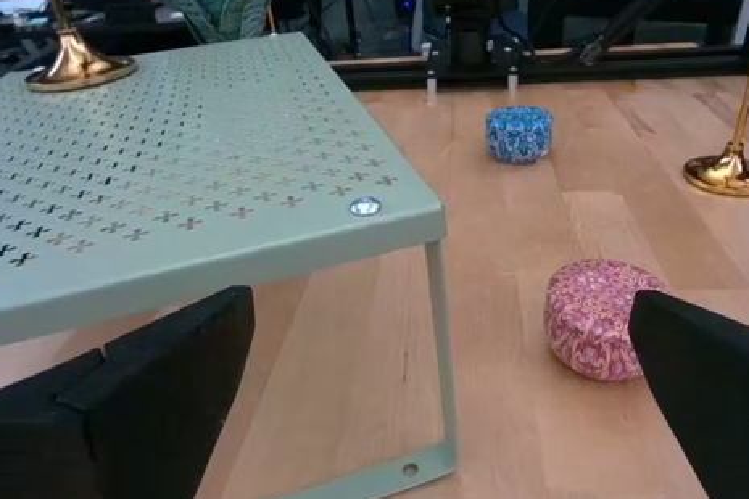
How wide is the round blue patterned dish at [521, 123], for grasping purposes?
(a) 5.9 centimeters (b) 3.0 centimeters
(a) 5.9 centimeters
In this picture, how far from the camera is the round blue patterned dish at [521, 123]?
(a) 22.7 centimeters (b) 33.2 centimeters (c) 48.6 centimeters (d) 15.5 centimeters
(c) 48.6 centimeters
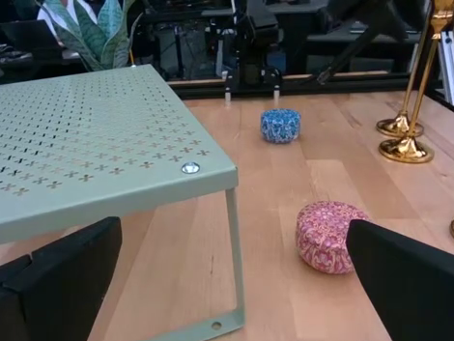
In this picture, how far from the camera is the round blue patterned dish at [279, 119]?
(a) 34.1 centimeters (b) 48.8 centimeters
(b) 48.8 centimeters
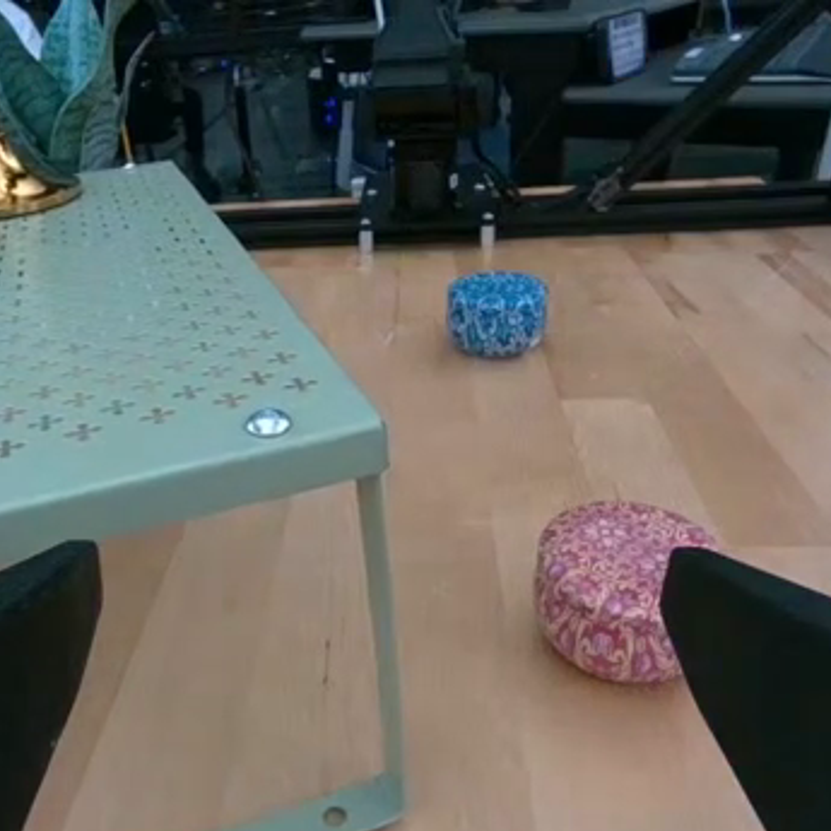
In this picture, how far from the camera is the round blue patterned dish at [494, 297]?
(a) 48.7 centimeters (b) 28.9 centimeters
(a) 48.7 centimeters
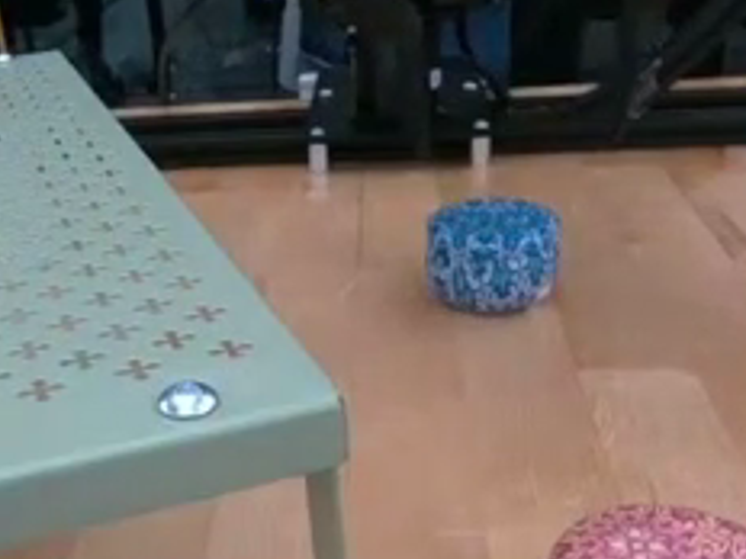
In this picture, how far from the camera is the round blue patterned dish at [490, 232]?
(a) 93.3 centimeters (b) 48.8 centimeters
(b) 48.8 centimeters
